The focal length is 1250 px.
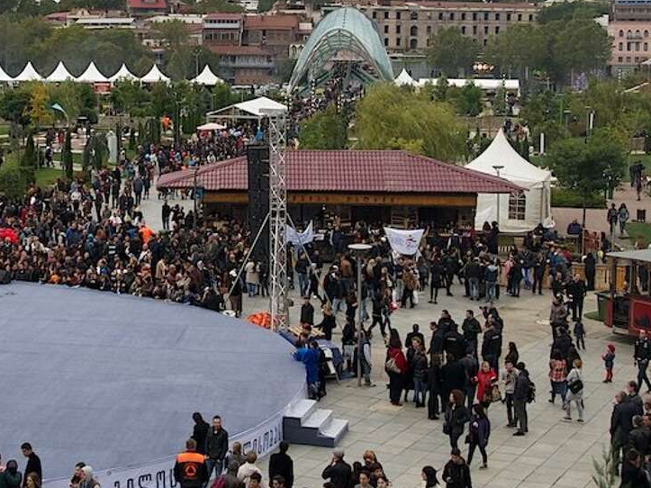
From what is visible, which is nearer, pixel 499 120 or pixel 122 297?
pixel 122 297

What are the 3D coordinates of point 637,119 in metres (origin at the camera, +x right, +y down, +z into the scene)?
(16.05, -6.56, 66.95)

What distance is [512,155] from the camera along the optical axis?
3723 centimetres

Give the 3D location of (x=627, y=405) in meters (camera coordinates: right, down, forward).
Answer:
(3.50, 1.87, 15.49)

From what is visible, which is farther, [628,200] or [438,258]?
[628,200]

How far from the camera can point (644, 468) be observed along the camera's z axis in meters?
14.0

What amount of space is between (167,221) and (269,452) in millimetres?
18742

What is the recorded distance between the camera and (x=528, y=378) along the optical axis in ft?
58.6

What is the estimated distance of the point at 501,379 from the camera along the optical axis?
19.6 m

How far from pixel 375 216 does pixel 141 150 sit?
58.4 feet

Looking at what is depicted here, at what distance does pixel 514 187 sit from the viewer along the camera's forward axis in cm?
3393

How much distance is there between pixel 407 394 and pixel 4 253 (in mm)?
12484

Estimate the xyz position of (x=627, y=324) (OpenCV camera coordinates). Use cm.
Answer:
(544, 142, 2391)

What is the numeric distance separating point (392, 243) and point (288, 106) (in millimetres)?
47317

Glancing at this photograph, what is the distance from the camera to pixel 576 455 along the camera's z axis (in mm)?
17263

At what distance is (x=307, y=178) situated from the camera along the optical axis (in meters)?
33.5

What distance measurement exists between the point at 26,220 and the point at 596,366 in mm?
16389

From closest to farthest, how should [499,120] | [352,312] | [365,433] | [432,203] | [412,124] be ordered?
1. [365,433]
2. [352,312]
3. [432,203]
4. [412,124]
5. [499,120]

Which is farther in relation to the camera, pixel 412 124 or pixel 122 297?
pixel 412 124

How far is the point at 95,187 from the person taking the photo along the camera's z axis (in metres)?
40.9

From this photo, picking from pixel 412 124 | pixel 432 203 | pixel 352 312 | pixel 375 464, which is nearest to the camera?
pixel 375 464

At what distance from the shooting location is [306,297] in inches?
988

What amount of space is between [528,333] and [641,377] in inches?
176
